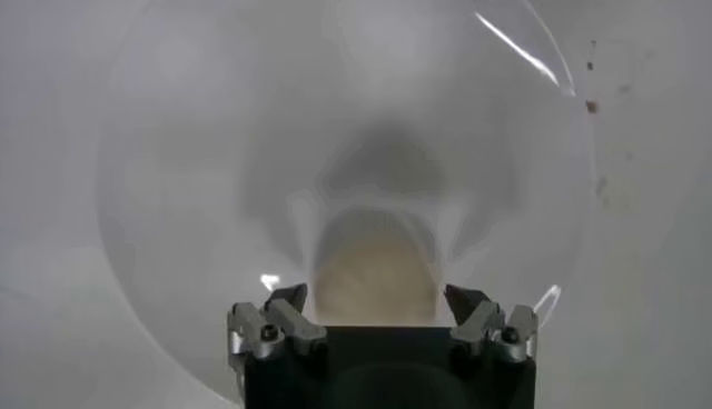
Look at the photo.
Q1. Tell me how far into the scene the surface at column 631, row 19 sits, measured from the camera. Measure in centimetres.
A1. I'd say 26.0 centimetres.

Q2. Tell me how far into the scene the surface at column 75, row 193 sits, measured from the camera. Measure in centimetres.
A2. I'd say 23.8 centimetres.

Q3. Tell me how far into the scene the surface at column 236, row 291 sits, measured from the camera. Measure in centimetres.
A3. I'd say 25.2 centimetres.

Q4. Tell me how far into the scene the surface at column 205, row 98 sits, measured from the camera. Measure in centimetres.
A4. I'd say 23.1 centimetres.

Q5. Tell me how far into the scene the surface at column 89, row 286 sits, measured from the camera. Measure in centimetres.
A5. I'd say 24.0 centimetres.

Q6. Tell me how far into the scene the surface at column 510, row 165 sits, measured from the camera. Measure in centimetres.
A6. I'd say 25.3 centimetres.

